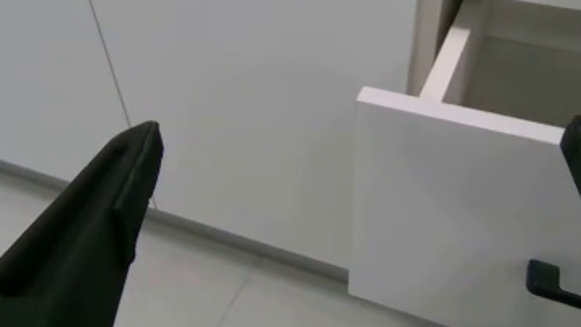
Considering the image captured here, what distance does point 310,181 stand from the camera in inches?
24.97

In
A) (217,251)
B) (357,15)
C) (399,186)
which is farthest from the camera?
(217,251)

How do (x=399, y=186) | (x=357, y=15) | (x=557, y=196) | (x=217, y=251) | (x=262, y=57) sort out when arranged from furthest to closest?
(x=217, y=251), (x=262, y=57), (x=357, y=15), (x=399, y=186), (x=557, y=196)

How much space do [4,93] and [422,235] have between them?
664 mm

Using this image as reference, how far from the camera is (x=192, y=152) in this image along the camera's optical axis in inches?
27.19

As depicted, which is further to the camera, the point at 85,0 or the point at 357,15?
the point at 85,0

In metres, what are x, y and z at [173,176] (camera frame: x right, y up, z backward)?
(-0.159, -0.018, -0.742)

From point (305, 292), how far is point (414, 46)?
434mm

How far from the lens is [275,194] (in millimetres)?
673

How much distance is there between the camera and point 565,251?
328 millimetres

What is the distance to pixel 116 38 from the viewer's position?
62.5 cm

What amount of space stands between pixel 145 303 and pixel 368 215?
20.67 inches

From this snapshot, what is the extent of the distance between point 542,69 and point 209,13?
39.3 centimetres

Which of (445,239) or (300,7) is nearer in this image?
(445,239)

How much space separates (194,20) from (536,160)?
15.26 inches

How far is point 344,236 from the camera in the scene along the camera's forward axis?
0.671 metres

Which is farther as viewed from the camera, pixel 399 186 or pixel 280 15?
pixel 280 15

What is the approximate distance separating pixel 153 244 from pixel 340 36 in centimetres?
51.9

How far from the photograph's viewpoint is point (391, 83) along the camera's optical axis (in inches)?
20.06

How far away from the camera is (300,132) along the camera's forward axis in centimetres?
59.4

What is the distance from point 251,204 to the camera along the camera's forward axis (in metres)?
0.704

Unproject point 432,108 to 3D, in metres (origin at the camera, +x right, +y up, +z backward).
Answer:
(0.085, 0.033, -0.314)

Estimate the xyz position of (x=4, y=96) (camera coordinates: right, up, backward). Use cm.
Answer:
(-40.8, 9.5, -79.0)
